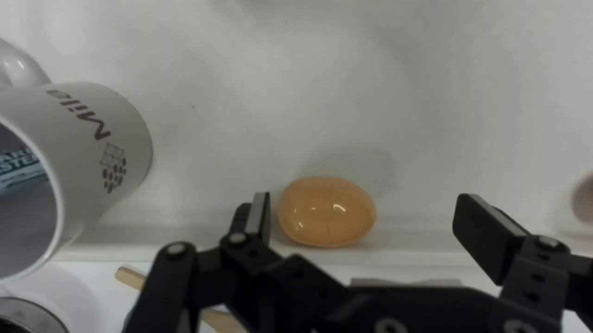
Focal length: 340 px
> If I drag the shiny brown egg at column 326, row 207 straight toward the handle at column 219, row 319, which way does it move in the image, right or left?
left
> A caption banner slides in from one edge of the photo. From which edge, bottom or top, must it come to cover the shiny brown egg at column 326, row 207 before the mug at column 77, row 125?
bottom
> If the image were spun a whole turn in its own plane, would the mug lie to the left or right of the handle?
left
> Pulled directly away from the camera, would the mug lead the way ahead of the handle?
no
